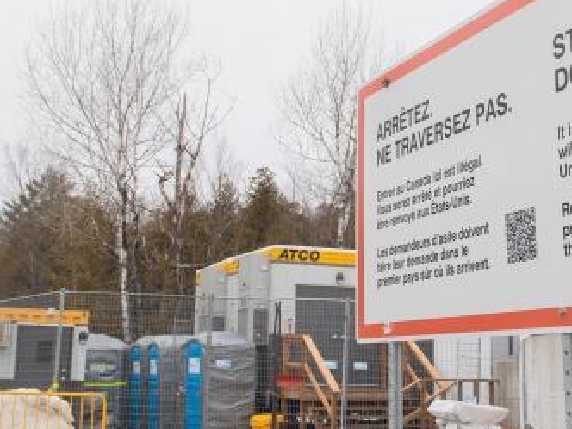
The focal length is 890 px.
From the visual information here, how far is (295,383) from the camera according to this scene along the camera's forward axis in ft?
52.9

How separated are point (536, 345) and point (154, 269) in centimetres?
2328

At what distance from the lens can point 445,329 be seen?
2709 mm

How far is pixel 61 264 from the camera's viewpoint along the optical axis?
1630 inches

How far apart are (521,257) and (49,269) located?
1870 inches

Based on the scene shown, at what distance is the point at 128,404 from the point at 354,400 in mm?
5064

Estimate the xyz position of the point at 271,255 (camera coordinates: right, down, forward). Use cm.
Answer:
(-29, 86, 1844)

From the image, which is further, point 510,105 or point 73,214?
point 73,214

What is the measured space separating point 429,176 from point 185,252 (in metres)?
29.2

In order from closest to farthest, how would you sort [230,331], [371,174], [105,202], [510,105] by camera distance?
[510,105] → [371,174] → [230,331] → [105,202]

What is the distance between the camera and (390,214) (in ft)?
10.2

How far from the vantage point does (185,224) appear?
32.2m

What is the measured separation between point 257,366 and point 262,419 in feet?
3.41

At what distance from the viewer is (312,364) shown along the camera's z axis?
16.3 m

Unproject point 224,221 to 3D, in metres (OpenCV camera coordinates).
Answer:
(-2.43, 0.29, 35.87)

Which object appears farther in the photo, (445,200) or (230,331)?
(230,331)

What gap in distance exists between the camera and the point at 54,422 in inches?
571

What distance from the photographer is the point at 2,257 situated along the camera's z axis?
58636 mm

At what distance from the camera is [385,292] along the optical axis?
3.11 metres

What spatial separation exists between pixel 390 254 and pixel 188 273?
2821 cm

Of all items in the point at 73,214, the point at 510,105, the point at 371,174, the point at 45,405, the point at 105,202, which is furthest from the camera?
the point at 73,214

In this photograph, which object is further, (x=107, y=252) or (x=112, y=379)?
(x=107, y=252)

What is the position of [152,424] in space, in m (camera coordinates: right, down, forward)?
(-2.55, 4.04, 17.18)
